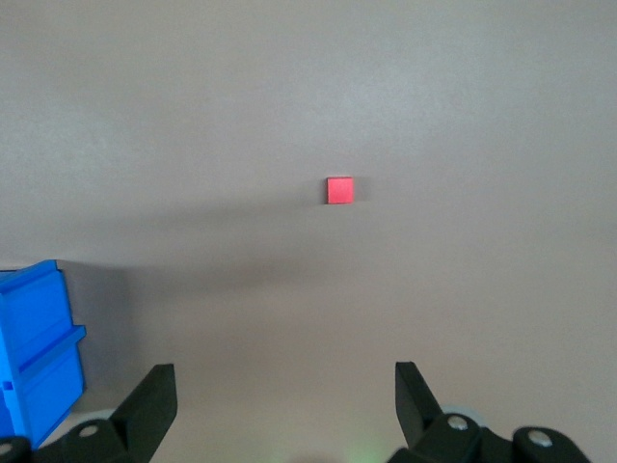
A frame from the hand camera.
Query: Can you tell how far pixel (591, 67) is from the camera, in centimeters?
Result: Close to 51.3 cm.
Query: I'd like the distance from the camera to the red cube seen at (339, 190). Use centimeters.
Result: It's roughly 52.9 cm from the lens.
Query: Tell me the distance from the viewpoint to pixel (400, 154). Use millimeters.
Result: Around 548 mm.
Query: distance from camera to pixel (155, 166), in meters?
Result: Its depth is about 0.558 m.
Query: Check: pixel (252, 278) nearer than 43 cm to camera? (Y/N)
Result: N.
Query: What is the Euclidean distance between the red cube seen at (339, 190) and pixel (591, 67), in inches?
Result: Around 15.3 in, point to point.
